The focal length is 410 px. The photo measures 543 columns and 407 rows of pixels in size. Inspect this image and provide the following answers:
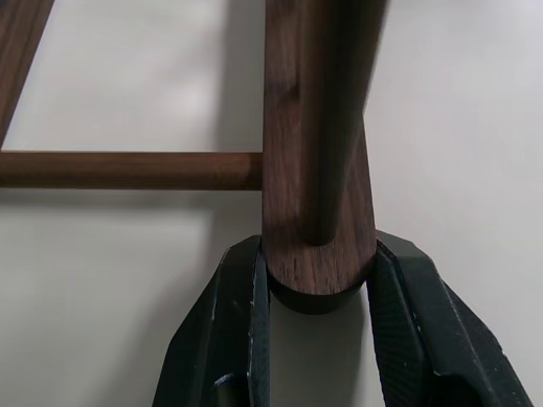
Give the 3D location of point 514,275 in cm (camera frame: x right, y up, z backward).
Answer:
(6.4, -1.9, -10.6)

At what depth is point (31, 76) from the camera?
0.142 metres

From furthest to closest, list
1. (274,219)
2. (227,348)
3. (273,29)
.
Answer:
(273,29) → (274,219) → (227,348)

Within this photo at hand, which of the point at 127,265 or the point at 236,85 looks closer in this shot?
the point at 127,265

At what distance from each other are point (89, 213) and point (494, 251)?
4.39 inches

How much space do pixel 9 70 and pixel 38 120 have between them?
20 mm

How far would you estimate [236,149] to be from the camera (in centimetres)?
12.5

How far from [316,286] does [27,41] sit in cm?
13.3

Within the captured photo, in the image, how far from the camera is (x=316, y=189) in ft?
0.229

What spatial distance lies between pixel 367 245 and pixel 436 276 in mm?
18

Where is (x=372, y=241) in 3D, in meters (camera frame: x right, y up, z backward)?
(0.022, -0.008, -0.087)

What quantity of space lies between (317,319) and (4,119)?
4.49 inches

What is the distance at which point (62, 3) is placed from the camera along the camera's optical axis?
0.158 m

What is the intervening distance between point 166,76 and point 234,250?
8.2 centimetres

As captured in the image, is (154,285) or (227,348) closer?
(227,348)

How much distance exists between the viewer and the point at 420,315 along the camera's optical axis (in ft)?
0.212

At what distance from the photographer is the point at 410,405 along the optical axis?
0.063 meters

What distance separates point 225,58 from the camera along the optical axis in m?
0.143

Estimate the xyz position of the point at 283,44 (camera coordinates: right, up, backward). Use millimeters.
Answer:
(3, 43, -112)

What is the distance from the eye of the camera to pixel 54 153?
0.363 ft

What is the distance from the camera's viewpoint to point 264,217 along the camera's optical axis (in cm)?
9.0

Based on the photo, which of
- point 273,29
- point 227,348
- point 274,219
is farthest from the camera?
point 273,29

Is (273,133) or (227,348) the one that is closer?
(227,348)
